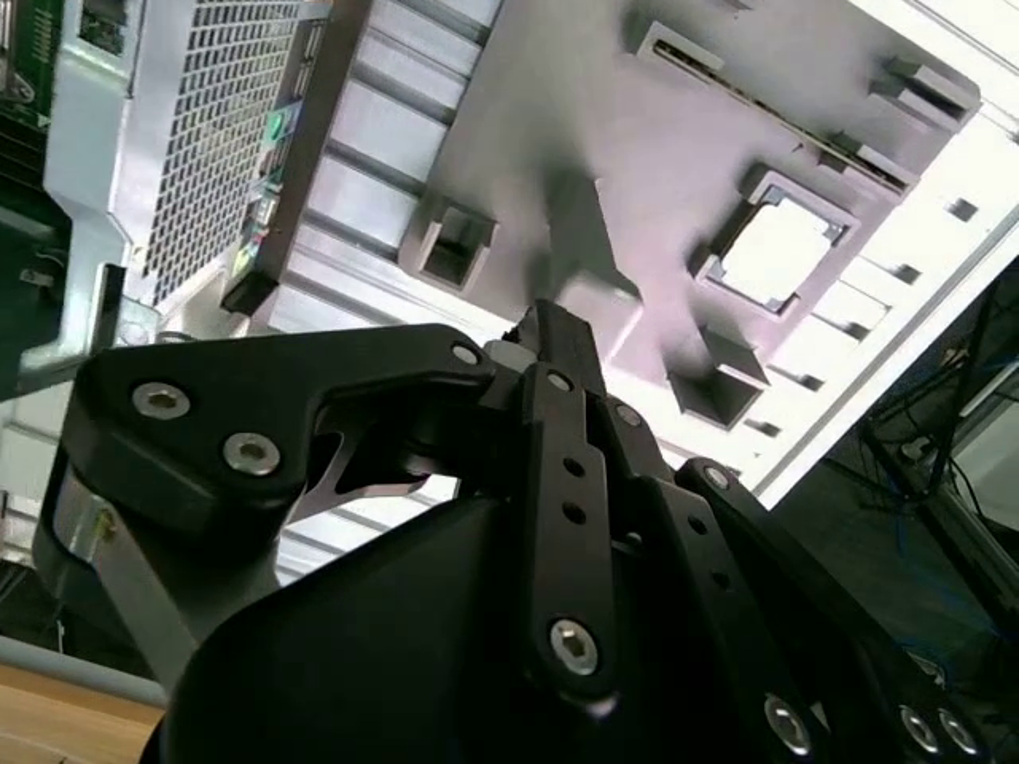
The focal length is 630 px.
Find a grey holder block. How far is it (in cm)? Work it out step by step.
Position in the image: (720, 398)
Endpoints: (692, 415), (744, 346)
Apparent size = √((744 - 692)² + (415 - 346)²) = 86 px
Physical size ≈ 5.0 cm
Distance = focal length × physical size / apparent size = 630 × 5.0 / 86 = 36.6 cm
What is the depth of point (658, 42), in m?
0.265
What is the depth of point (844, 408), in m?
0.390
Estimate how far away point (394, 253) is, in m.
0.348
